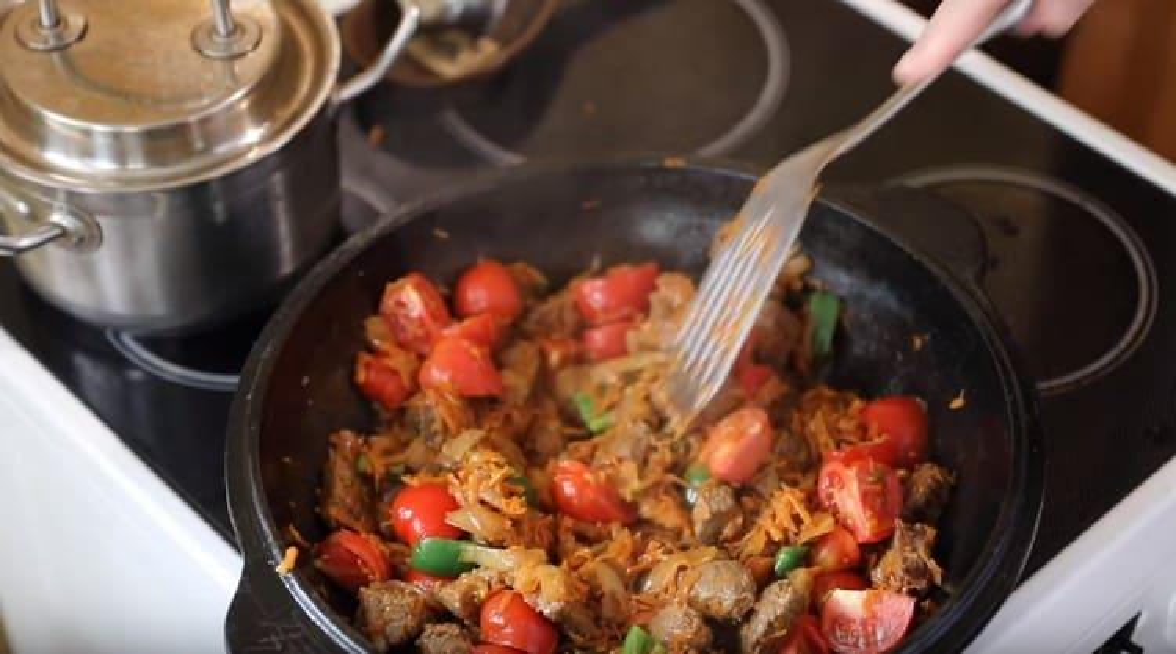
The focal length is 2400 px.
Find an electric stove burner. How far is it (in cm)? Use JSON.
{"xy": [1056, 270], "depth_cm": 103.2}
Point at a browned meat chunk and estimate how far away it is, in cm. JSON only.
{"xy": [347, 486], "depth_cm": 91.9}
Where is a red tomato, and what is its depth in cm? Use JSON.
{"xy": [861, 496], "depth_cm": 88.9}
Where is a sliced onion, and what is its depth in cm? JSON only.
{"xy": [676, 566], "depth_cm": 88.6}
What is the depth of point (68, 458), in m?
0.964
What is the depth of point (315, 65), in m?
0.973
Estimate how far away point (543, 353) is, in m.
0.980
